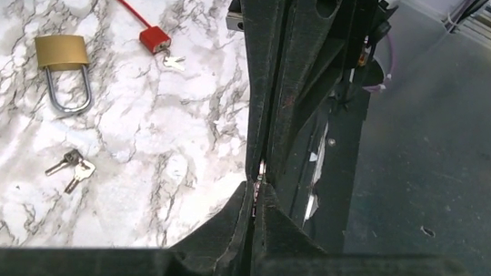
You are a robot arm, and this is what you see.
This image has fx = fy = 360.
Question: Is the brass padlock's pixel x-coordinate less than half the image width?
Answer: Yes.

Question: If the gripper moved a little to the right in this view, would it get closer to the brass padlock?
Answer: No.

